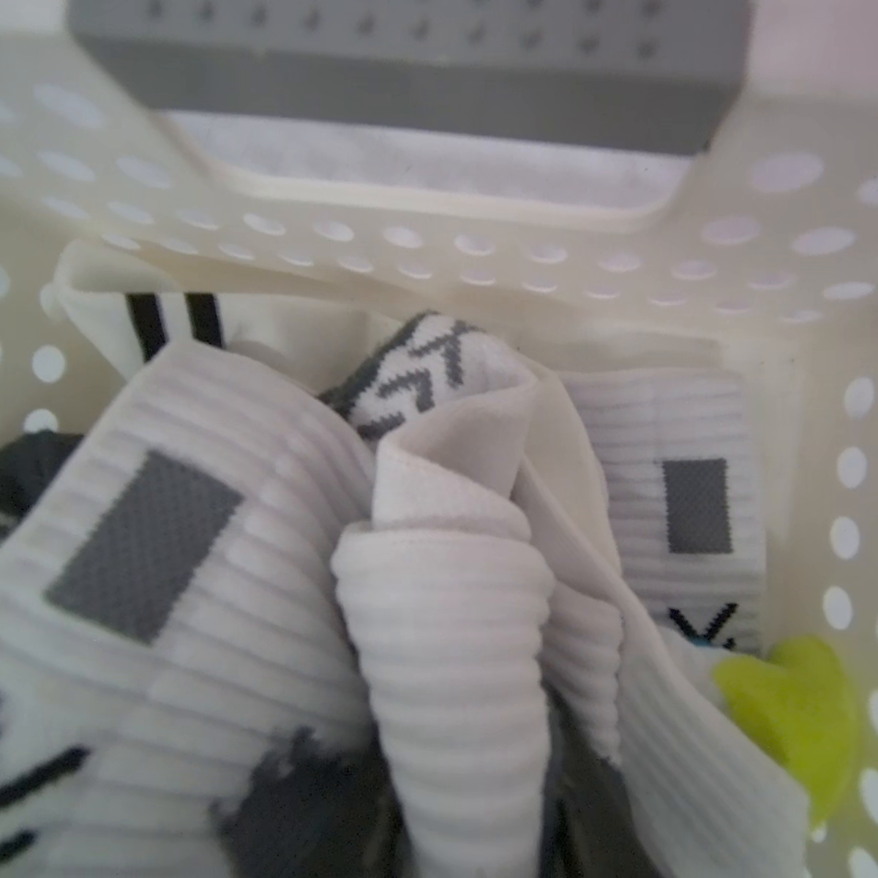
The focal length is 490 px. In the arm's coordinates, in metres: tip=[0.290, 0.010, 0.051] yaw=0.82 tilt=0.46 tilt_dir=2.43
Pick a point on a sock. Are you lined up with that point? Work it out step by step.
Sock: at (664, 418)
Where the gripper would land: (461, 719)
Error right in the picture ≈ 0.046 m
Error up in the picture ≈ 0.055 m
Picture right, in the arm's axes = (cos(yaw), sin(yaw)) = (cos(0.82), sin(0.82)) = (0.682, 0.731)
Picture up, in the arm's axes = (-sin(yaw), cos(yaw)) = (-0.731, 0.682)
Move = error right × picture right + error up × picture up = 0.046 × (0.682, 0.731) + 0.055 × (-0.731, 0.682) = (-0.009, 0.071) m
Goal = tip + move = (0.290, 0.010) + (-0.009, 0.071) = (0.281, 0.081) m
Distance to move = √((-0.009)² + 0.071²) = 0.072 m
Lined up (within 0.02 m)? 0.072 ≥ 0.02, so no
